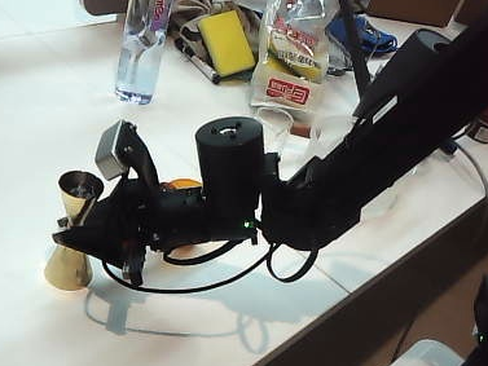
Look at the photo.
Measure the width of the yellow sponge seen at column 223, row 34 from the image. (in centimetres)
7.2
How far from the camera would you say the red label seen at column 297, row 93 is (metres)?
0.964
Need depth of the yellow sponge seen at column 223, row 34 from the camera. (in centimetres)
103.3
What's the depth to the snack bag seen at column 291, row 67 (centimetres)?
98.3
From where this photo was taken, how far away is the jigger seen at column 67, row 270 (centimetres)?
61.8
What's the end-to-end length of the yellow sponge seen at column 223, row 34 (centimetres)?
10.5
